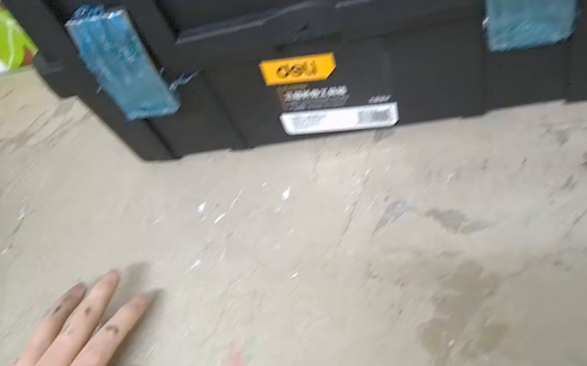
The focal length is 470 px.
Give me the range from the camera to the surface at (261,195).
The surface at (261,195) sits about 36.3 cm away.
Which of the surface at (414,279) and the surface at (250,251) is at the greater distance from the camera?
The surface at (250,251), it's more distant.
Answer this for the image: the surface at (14,340) closer to the camera than the surface at (336,240)? Answer yes or no.
no
Compute the depth difference, the surface at (48,156) minus the surface at (501,202).
21.4 cm, approximately.
